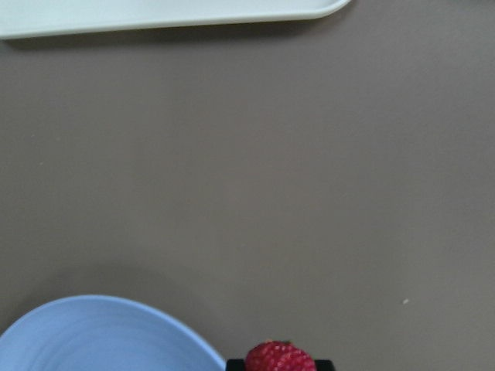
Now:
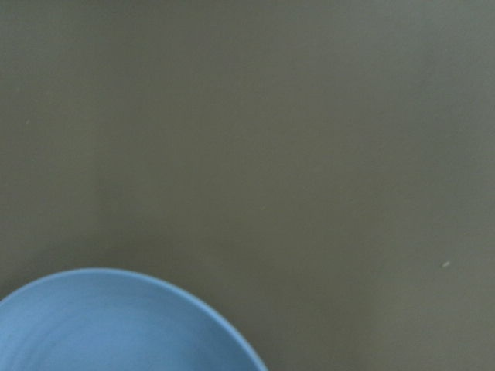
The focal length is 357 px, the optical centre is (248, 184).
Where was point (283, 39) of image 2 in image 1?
[296, 67]
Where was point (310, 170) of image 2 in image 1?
[321, 189]
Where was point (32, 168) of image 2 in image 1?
[68, 185]
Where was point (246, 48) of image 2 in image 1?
[261, 76]
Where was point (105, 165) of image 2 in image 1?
[133, 182]
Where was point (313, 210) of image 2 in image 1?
[324, 226]
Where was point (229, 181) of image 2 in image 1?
[245, 198]
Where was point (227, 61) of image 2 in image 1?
[244, 88]
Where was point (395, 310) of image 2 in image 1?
[401, 321]
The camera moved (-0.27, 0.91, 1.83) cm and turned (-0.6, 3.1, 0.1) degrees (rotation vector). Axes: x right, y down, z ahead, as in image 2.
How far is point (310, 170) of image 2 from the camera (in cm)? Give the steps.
In image 1: (321, 189)
Lens distortion: small
Corrected for the turn = (321, 189) rotated by (0.6, -3.1, -0.1) degrees = (301, 185)
Disparity in y = 185 - 170 = 15 px
Pixels from centre = 185 - 184 = 1 px
Depth = (focal length × move down - pixels from centre × move ahead) / disparity = (357 × 0.91 - 1 × 1.83) / 15 = (324.87 - 1.83) / 15 = 323.04 / 15 = 21.5 cm
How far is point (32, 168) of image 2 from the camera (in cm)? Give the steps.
In image 1: (68, 185)
Lens distortion: small
Corrected for the turn = (68, 185) rotated by (0.6, -3.1, -0.1) degrees = (43, 182)
Disparity in y = 182 - 168 = 14 px
Pixels from centre = 182 - 184 = -2 px
Depth = (focal length × move down - pixels from centre × move ahead) / disparity = (357 × 0.91 - (-2) × 1.83) / 14 = (324.87 - (-3.66)) / 14 = 328.53 / 14 = 23.5 cm
